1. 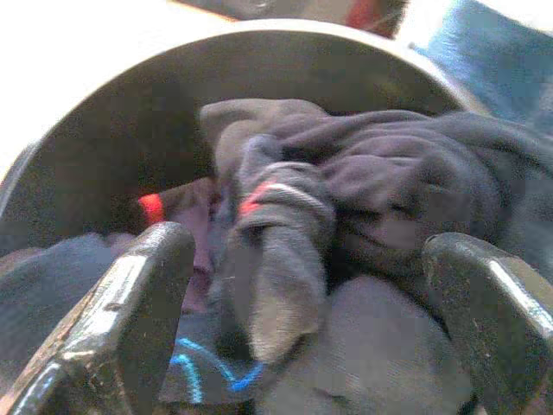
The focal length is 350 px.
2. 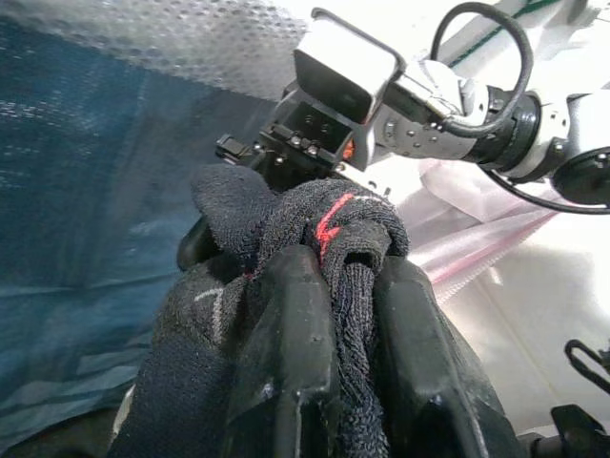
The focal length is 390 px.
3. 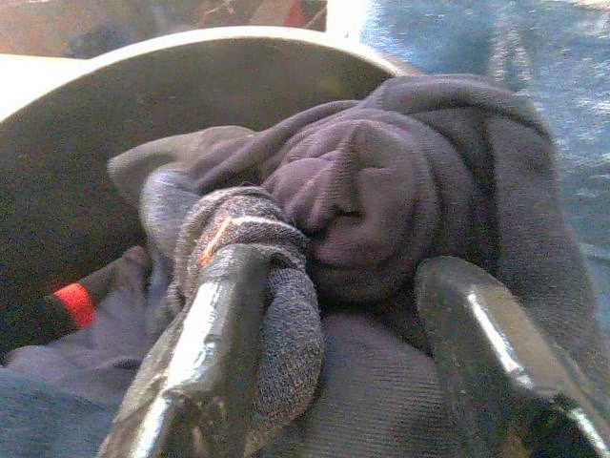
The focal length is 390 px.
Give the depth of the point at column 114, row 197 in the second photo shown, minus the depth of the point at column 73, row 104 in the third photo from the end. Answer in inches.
2.5
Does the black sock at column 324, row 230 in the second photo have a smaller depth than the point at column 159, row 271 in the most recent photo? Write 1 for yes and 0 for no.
1
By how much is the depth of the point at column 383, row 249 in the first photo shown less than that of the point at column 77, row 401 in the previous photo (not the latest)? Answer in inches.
14.9
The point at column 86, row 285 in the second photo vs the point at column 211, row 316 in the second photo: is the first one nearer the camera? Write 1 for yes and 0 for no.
0
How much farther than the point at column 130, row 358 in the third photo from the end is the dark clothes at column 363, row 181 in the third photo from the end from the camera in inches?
4.0
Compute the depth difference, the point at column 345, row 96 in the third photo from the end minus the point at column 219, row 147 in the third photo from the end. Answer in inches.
-1.6
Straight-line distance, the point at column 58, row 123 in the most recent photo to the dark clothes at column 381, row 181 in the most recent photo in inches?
8.3
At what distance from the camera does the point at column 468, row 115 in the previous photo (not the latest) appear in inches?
9.1
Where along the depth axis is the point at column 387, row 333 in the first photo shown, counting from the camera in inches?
5.0
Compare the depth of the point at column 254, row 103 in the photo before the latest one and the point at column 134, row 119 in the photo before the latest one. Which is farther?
point at column 254, row 103 in the photo before the latest one
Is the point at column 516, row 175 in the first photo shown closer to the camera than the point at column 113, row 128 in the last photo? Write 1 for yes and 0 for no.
1
